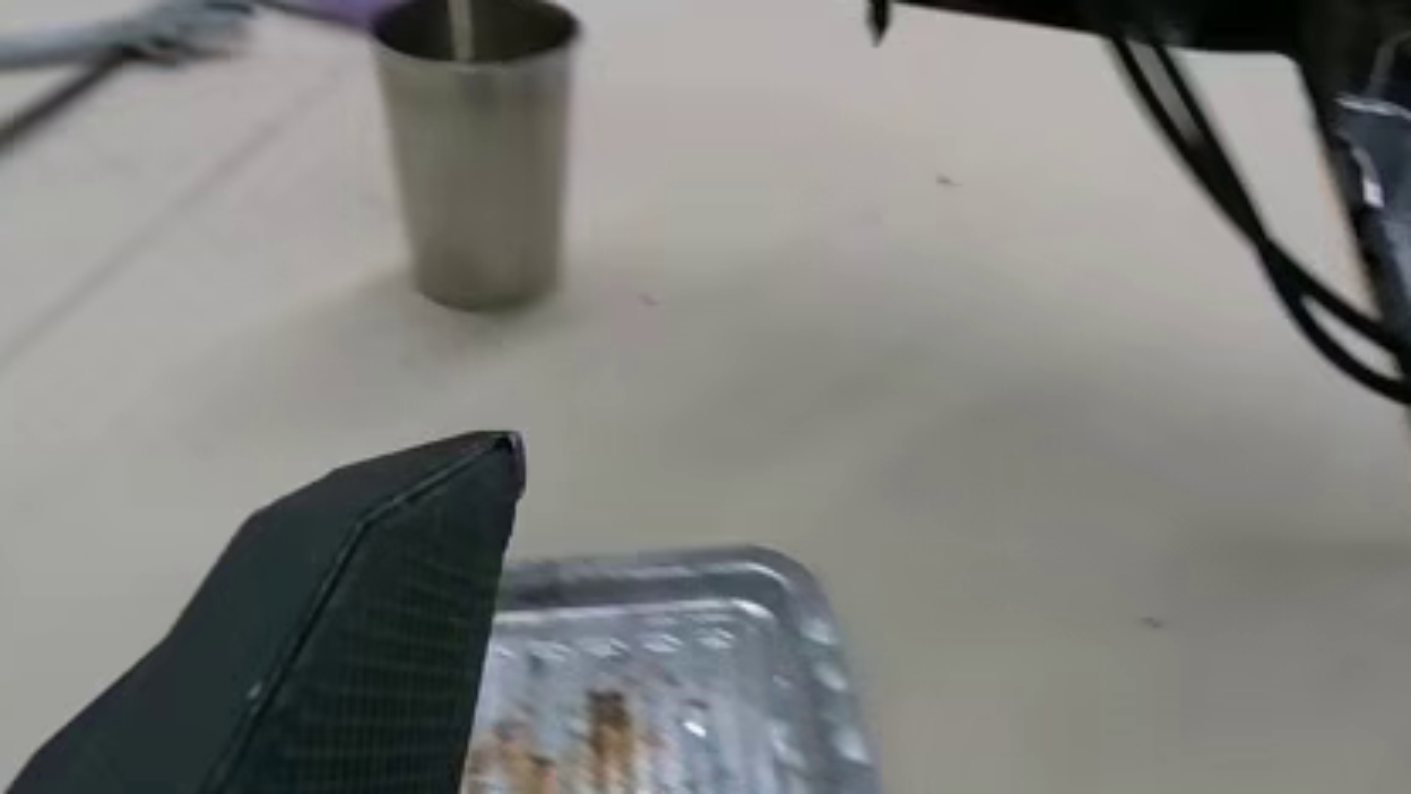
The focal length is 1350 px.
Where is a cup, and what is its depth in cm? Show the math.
Pixel: (479, 127)
Edge pixels: (391, 150), (564, 150)
Apparent span = 564 - 391 = 173 px
Physical span ~ 5.1 cm
Depth = focal length * physical span / apparent span = 1350 * 5.1 / 173 = 39.8 cm
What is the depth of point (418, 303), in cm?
42.3
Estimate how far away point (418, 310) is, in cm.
41.9
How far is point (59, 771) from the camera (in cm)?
6.1
